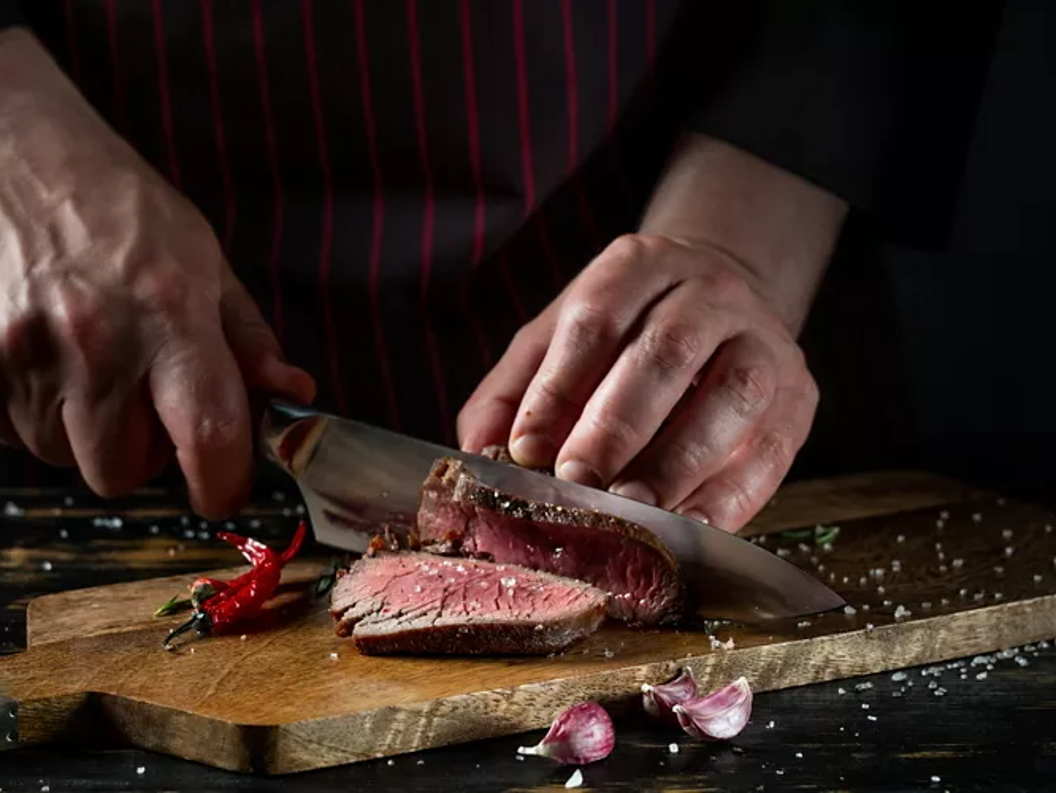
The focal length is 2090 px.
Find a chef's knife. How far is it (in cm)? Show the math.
Location: (401, 463)
Edges: (259, 440), (839, 597)
Span in the image = sqrt((839 - 259)**2 + (597 - 440)**2) = 601 px
Actual span ~ 20.9 cm
Depth = focal length * actual span / span in the image = 2090 * 20.9 / 601 = 72.7 cm
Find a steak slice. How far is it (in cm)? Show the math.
Location: (462, 606)
Edges: (332, 603), (604, 612)
Span in the image = sqrt((604 - 332)**2 + (612 - 603)**2) = 272 px
Actual span ~ 8.5 cm
Depth = focal length * actual span / span in the image = 2090 * 8.5 / 272 = 65.3 cm
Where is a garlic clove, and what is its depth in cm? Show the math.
Location: (577, 736)
Edges: (519, 754), (612, 724)
Span in the image = sqrt((612 - 519)**2 + (754 - 724)**2) = 98 px
Actual span ~ 2.8 cm
Depth = focal length * actual span / span in the image = 2090 * 2.8 / 98 = 59.7 cm
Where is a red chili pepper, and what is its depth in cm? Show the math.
Location: (240, 589)
Edges: (165, 647), (305, 527)
Span in the image = sqrt((305 - 165)**2 + (647 - 527)**2) = 184 px
Actual span ~ 5.9 cm
Depth = focal length * actual span / span in the image = 2090 * 5.9 / 184 = 67.0 cm
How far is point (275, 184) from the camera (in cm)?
84.7
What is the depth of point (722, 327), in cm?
71.9
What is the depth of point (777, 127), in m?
0.831
